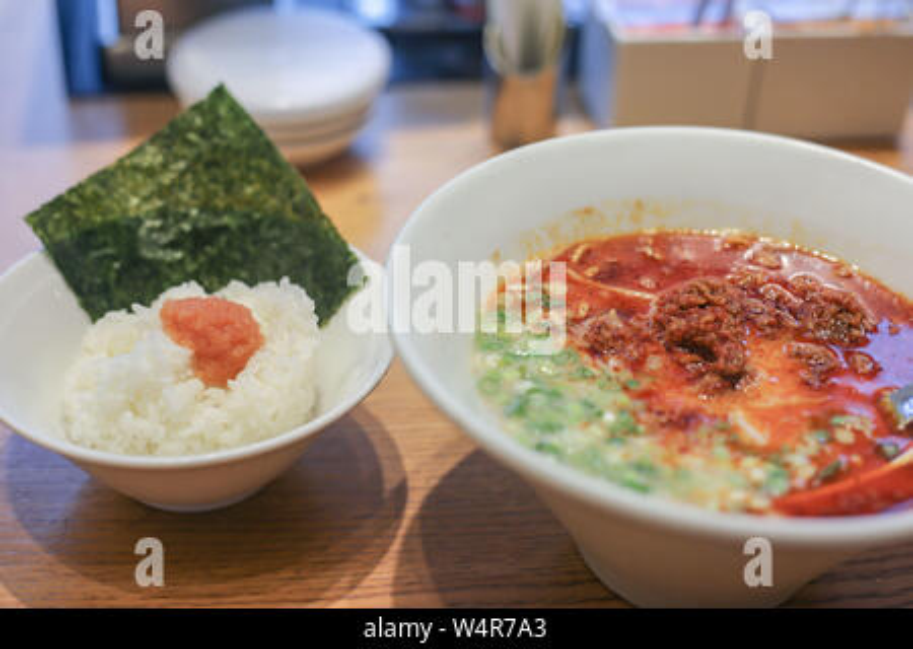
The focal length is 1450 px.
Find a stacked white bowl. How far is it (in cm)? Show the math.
Location: (287, 74)
Edge pixels: (173, 47), (378, 94)
Size in pixels = sqrt((378 - 173)^2 + (94 - 47)^2) = 210 px
Actual size: about 9.4 cm
Distance from the camera = focal length * actual size / size in pixels = 1450 * 9.4 / 210 = 64.9 cm
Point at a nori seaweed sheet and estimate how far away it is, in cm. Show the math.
Location: (193, 220)
Edge pixels: (27, 220), (323, 215)
Size in pixels = sqrt((323 - 27)^2 + (220 - 215)^2) = 296 px
Actual size: about 10.6 cm
Distance from the camera = focal length * actual size / size in pixels = 1450 * 10.6 / 296 = 51.9 cm
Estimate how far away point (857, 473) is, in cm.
40.6
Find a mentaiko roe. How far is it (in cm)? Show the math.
Location: (214, 335)
Edge pixels: (165, 303), (248, 359)
Size in pixels = sqrt((248 - 165)^2 + (359 - 303)^2) = 100 px
Actual size: about 3.2 cm
Distance from the camera = focal length * actual size / size in pixels = 1450 * 3.2 / 100 = 46.4 cm
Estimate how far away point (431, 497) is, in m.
0.469
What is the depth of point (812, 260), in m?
0.487
